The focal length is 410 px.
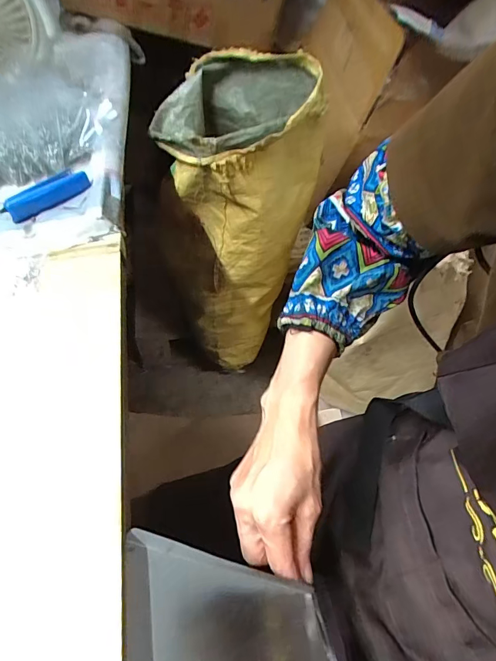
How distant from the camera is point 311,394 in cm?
34.1

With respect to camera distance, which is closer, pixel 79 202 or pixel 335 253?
pixel 335 253

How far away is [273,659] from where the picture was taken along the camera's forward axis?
0.871 feet

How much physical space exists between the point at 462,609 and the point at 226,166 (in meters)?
0.64

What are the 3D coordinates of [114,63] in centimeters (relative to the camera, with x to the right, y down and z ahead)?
(-27.7, -55.8, 85.7)

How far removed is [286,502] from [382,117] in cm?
85.6

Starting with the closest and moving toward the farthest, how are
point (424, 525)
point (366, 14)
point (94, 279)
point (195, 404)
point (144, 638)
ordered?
point (144, 638), point (424, 525), point (94, 279), point (366, 14), point (195, 404)

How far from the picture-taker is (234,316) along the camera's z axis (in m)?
1.00

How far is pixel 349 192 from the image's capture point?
0.37 metres

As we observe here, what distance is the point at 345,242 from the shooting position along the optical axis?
0.35 meters

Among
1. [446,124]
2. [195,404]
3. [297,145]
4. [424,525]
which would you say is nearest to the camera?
[446,124]

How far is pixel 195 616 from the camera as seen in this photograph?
252 mm

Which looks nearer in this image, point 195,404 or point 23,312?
point 23,312

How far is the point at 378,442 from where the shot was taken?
44.3cm

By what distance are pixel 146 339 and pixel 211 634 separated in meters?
0.94

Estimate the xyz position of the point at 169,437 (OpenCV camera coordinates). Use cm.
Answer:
(-19.9, 27.1, 104.5)

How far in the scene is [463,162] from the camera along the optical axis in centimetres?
25.1

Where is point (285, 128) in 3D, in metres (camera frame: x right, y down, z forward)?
(0.060, -0.322, 0.655)

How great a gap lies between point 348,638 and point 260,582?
137mm

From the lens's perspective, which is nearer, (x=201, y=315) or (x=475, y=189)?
(x=475, y=189)

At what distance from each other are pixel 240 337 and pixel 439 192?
2.676ft

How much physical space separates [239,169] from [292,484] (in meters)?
0.55

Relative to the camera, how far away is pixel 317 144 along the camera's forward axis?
78.1cm
